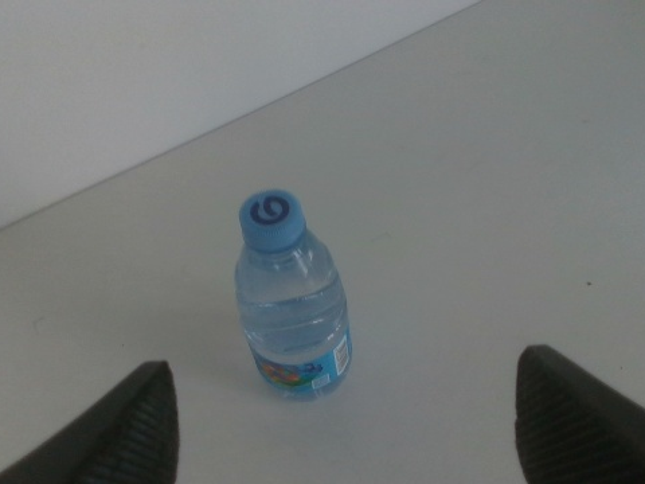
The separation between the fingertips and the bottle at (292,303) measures 20.9 centimetres.
